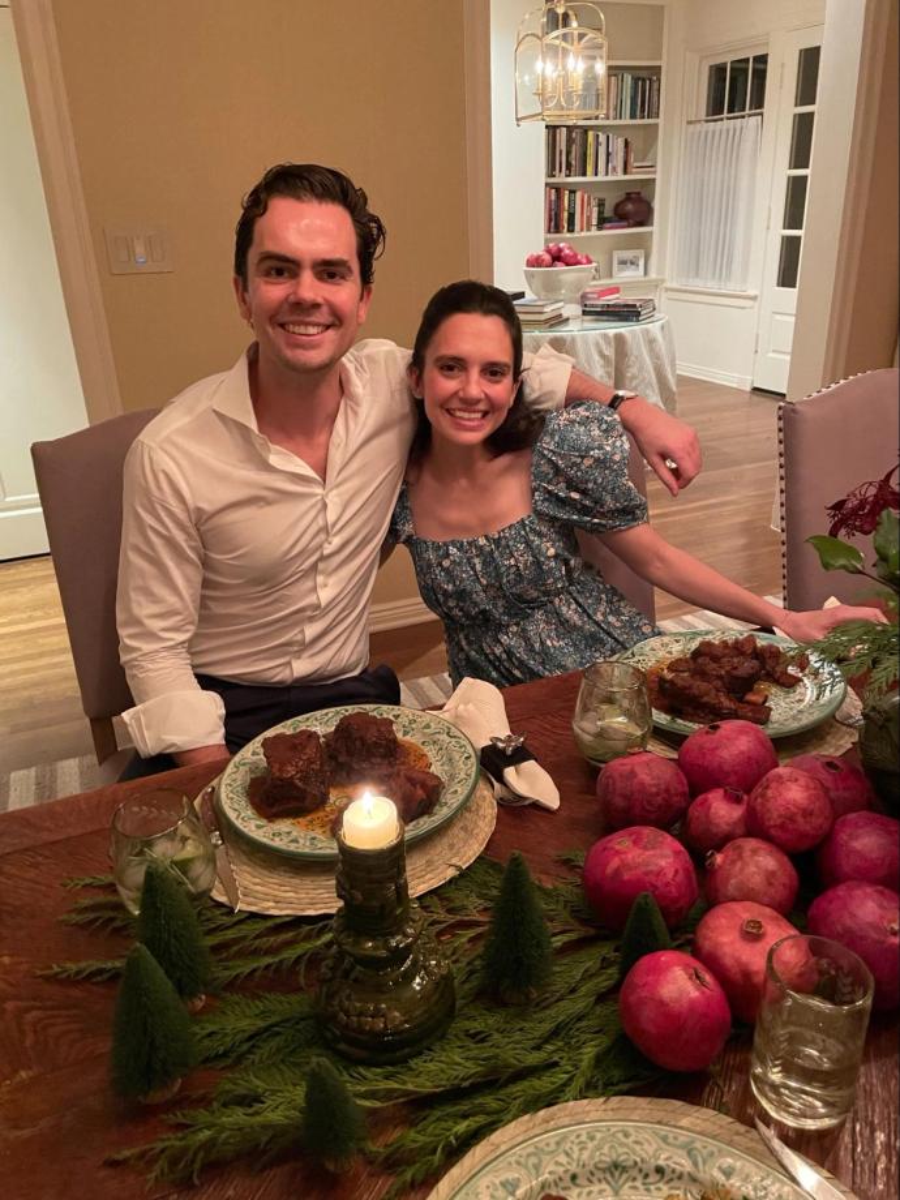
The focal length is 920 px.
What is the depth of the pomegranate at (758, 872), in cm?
77.5
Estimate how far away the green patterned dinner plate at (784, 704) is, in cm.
111.5
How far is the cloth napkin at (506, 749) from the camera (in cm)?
111.3
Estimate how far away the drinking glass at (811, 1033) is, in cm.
63.0
